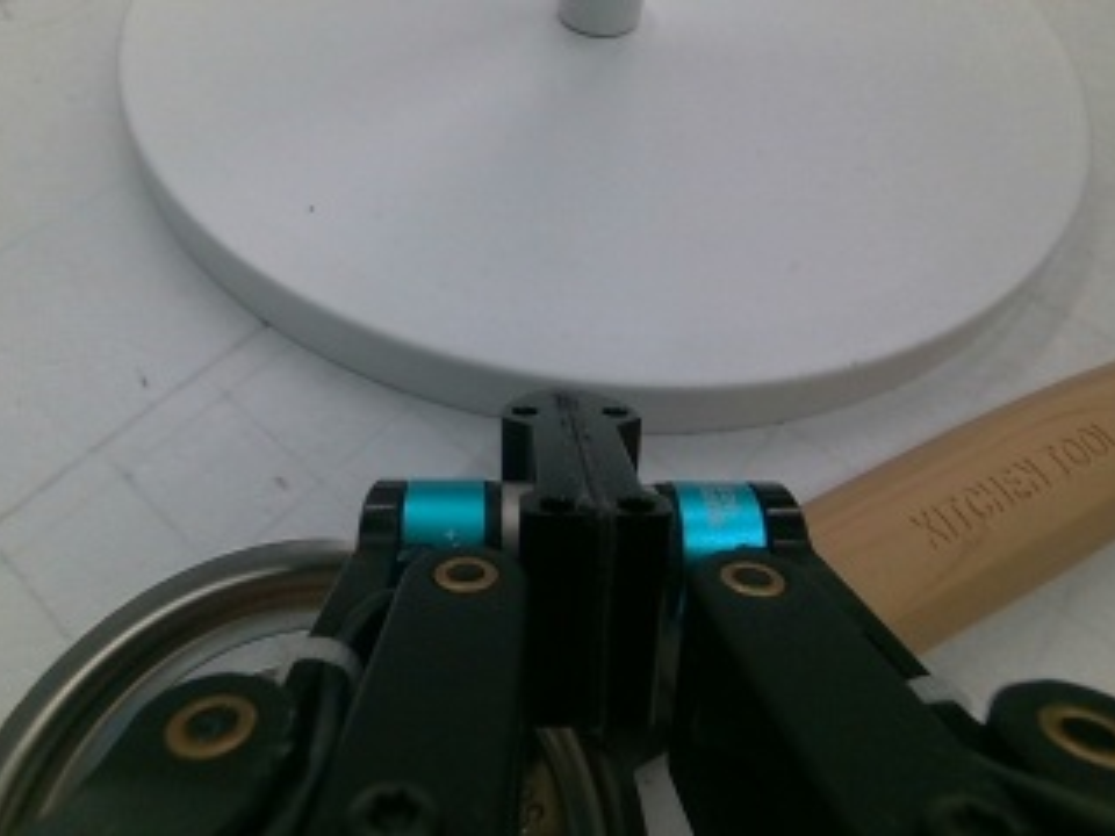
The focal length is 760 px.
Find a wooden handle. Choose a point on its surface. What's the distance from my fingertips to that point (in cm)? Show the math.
Where the fingertips would meet: at (556, 468), depth ≈ 11.4 cm
Wooden handle: at (956, 527), depth ≈ 9.7 cm
Forward = object depth − fingertip depth = 9.7 − 11.4 = -1.7 cm
Right of the fingertips ≈ 5.0 cm
Down from the fingertips ≈ 0.7 cm
Distance = √(forward² + right² + down²) = √((-1.7)² + 5.0² + 0.7²) = 5.3 cm
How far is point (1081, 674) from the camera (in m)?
0.10
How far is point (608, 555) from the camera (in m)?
0.07
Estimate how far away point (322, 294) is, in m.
0.12
